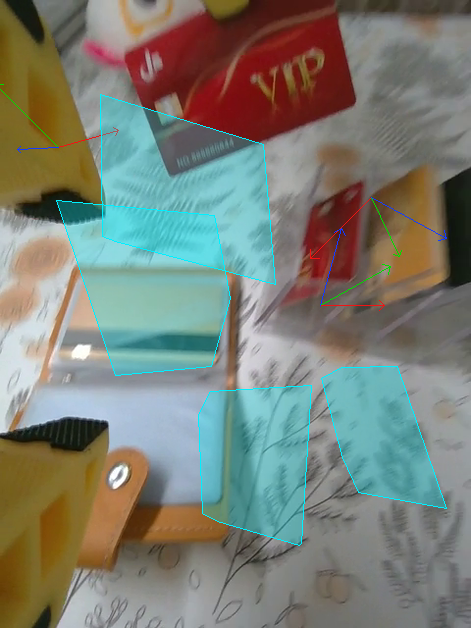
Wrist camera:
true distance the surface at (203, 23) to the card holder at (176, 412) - 17 centimetres
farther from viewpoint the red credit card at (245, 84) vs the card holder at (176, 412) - the card holder
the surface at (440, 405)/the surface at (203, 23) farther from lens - the surface at (440, 405)
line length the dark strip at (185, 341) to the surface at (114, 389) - 4 centimetres
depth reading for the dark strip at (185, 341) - 21 centimetres
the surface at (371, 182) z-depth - 31 centimetres
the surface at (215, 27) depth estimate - 15 centimetres
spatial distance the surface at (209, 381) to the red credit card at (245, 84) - 13 centimetres
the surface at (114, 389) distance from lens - 19 centimetres
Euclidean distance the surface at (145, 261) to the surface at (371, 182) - 19 centimetres
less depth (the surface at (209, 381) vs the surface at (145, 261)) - the surface at (209, 381)
